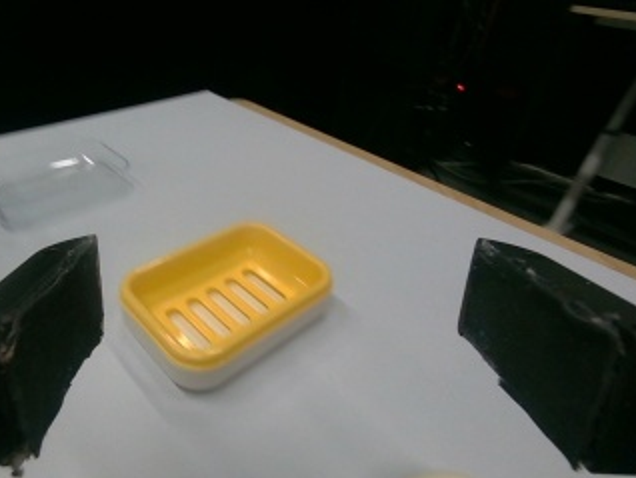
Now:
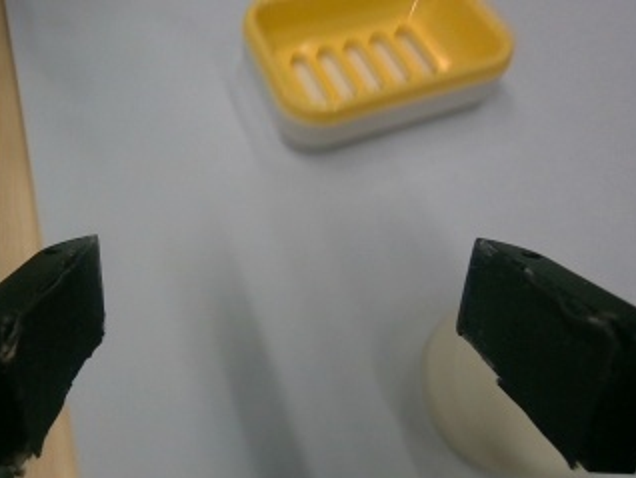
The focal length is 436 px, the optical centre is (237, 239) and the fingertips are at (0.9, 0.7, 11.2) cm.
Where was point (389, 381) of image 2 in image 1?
out of view
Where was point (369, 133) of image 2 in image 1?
[253, 361]
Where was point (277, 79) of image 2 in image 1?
[160, 333]
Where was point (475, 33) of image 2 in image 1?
[302, 264]
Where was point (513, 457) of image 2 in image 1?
out of view
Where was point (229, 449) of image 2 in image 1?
out of view
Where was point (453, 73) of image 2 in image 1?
[300, 296]
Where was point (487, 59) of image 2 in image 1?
[319, 282]
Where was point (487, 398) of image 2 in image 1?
out of view
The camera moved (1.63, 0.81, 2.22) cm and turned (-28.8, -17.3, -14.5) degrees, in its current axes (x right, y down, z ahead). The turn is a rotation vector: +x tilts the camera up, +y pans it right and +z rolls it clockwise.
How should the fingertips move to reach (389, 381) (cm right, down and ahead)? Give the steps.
Match in image 1: out of view, so can't triangulate
Estimated depth ≈ 19.0 cm
Right of the camera = (x − centre x) × depth ÷ focal length = (389 − 237) × 19.0 ÷ 436 = 6.6 cm
Down from the camera = (y − centre y) × depth ÷ focal length = (381 − 239) × 19.0 ÷ 436 = 6.2 cm
From the fingertips = (right, down, depth) − fingertips = (6.6, 6.2, 19.0) − (0.9, 0.7, 11.2) = (5.7, 5.5, 7.8) cm
Between the fingers? no
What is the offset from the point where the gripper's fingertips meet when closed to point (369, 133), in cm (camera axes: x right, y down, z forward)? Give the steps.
Match in image 1: (253, 361)
Lens distortion: small
Corrected for the turn = (253, 361) rotated by (28.8, 17.3, 14.5) degrees = (386, 156)
Shift in y = 156 − 133 = 23 px
Pixels from centre = 156 − 239 = -83 px
Depth = (focal length × move down − pixels from centre × move ahead) ÷ shift = (436 × 0.81 − (-83) × 2.22) ÷ 23 = (353.16 − (-184.26)) ÷ 23 = 537.42 ÷ 23 = 23.4 cm
Right of the camera = (x − centre x) × depth ÷ focal length = (369 − 237) × 23.4 ÷ 436 = 7.1 cm
Down from the camera = (y − centre y) × depth ÷ focal length = (133 − 239) × 23.4 ÷ 436 = -5.7 cm
From the fingertips = (right, down, depth) − fingertips = (7.1, -5.7, 23.4) − (0.9, 0.7, 11.2) = (6.2, -6.4, 12.2) cm
Between the fingers? no
